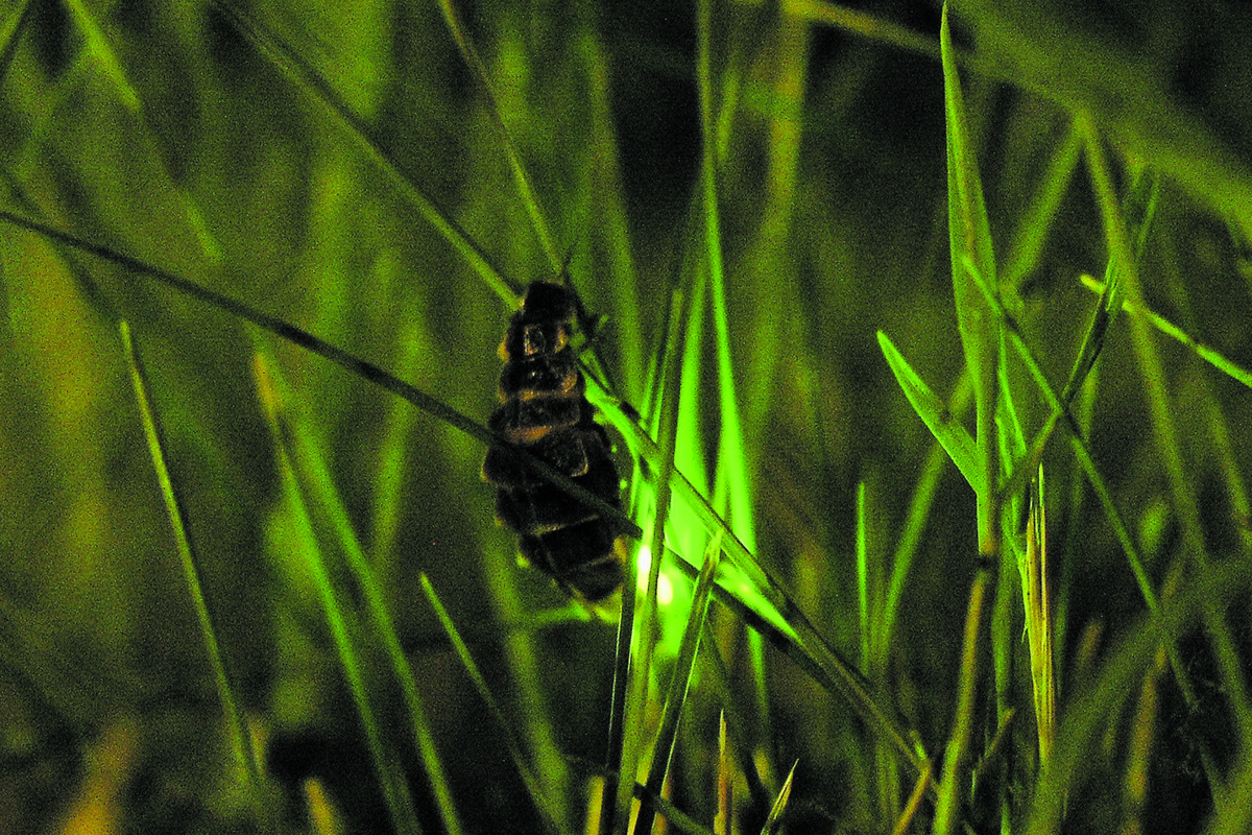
the depth at the spot at 1241,142 (centimeters)? Digits only.
=> 4.0
Distance between the spot at 1091,74 and the grass blade at 193,578 please
[centimeters] Digits only.
=> 5.4
How far from the camera would you say the spot at 562,535 is (centimeters)? Digits only.
=> 6.8
Which has more distance from the camera: the spot at 552,519 or the spot at 1091,74?
=> spot at 552,519
Given 3 centimeters, is the grass blade at 193,578 nearer the camera than that? (Y/N)
=> N
Q: distance between the spot at 1241,142 and the spot at 562,535 (centimeters)? Digits only.
=> 4.5
